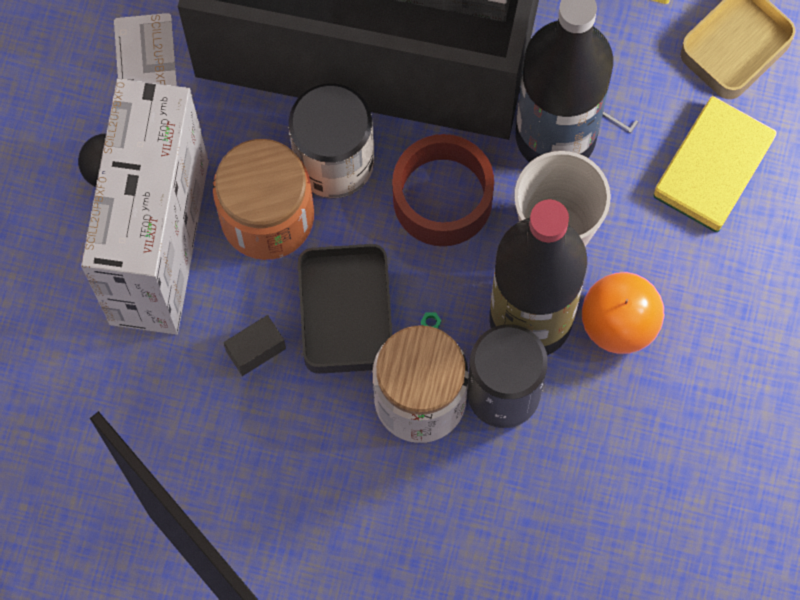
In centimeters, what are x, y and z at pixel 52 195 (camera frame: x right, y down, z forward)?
(-32.1, -9.7, 215.2)

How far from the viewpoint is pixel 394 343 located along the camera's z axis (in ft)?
6.532

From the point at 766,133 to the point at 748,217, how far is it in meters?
0.079

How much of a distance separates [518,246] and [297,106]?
275 mm

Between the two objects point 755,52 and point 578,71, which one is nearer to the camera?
point 578,71

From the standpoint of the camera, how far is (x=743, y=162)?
213.1 cm

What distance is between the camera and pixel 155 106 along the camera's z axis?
1972mm

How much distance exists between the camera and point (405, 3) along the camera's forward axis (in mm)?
2198

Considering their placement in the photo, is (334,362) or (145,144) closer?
(145,144)

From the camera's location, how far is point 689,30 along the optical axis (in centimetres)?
219.2

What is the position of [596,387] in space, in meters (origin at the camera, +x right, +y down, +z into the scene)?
(0.177, 0.079, 2.100)

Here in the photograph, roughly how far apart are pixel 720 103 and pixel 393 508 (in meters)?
0.480

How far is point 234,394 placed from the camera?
2.100 meters

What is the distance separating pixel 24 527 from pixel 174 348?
0.684ft

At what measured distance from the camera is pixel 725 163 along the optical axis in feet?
6.990

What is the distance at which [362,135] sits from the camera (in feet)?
6.724
